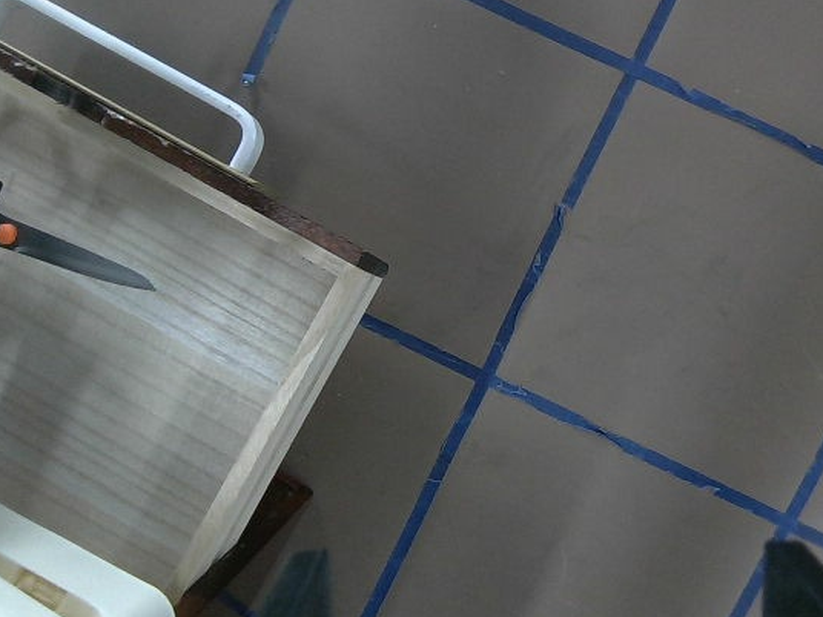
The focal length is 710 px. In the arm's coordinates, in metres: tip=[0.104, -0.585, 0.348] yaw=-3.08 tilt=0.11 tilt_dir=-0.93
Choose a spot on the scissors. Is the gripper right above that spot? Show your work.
Scissors: at (16, 235)
Where the gripper would land: (535, 383)
Offset right in the image ≈ -0.248 m
Offset up in the image ≈ 0.094 m
Image right, in the arm's axes = (cos(yaw), sin(yaw)) = (cos(-3.08), sin(-3.08)) = (-0.998, -0.062)
Image up, in the arm's axes = (-sin(yaw), cos(yaw)) = (0.062, -0.998)
Move = offset right * image right + offset up * image up = -0.248 * (-0.998, -0.062) + 0.094 * (0.062, -0.998) = (0.253, -0.078) m
New position = tip + move = (0.104, -0.585) + (0.253, -0.078) = (0.357, -0.663) m
Length of the move = sqrt(0.253^2 + (-0.078)^2) = 0.265 m
Lined up (within 0.02 m)? 0.265 >= 0.02, so no
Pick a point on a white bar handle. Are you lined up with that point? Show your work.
White bar handle: at (251, 143)
Where the gripper would land: (535, 383)
Offset right in the image ≈ -0.144 m
Offset up in the image ≈ 0.143 m
Image right, in the arm's axes = (cos(yaw), sin(yaw)) = (cos(-3.08), sin(-3.08)) = (-0.998, -0.062)
Image up, in the arm's axes = (-sin(yaw), cos(yaw)) = (0.062, -0.998)
Move = offset right * image right + offset up * image up = -0.144 * (-0.998, -0.062) + 0.143 * (0.062, -0.998) = (0.153, -0.134) m
New position = tip + move = (0.104, -0.585) + (0.153, -0.134) = (0.257, -0.719) m
Length of the move = sqrt(0.153^2 + (-0.134)^2) = 0.203 m
Lined up (within 0.02 m)? 0.203 >= 0.02, so no
